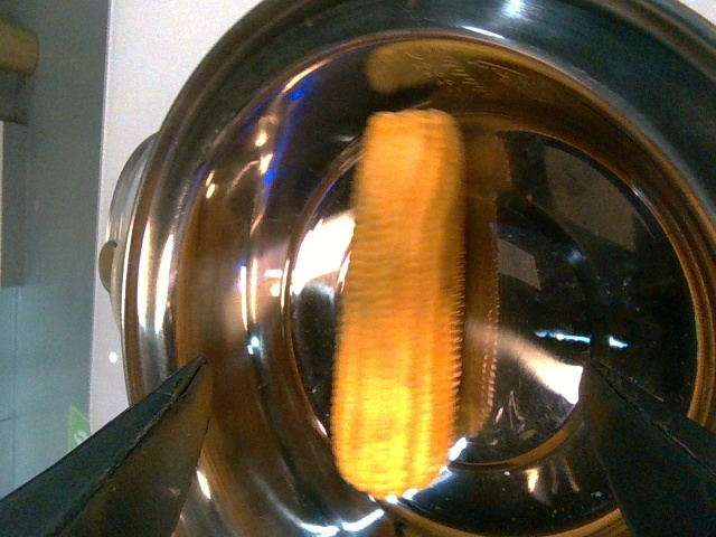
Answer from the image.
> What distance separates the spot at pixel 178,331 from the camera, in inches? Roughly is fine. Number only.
8
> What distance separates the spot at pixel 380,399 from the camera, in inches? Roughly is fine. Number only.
7
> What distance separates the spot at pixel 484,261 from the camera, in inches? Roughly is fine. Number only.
7
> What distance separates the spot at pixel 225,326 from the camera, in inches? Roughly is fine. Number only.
9
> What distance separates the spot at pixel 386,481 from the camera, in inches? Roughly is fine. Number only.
7
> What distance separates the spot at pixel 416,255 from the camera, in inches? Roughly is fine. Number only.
7
